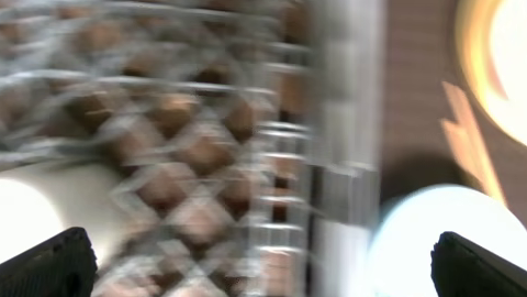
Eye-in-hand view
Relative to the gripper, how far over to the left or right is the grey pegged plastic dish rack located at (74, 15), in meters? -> left by 0.135 meters
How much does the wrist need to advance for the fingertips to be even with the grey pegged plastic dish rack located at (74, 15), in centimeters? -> 18.9 centimeters
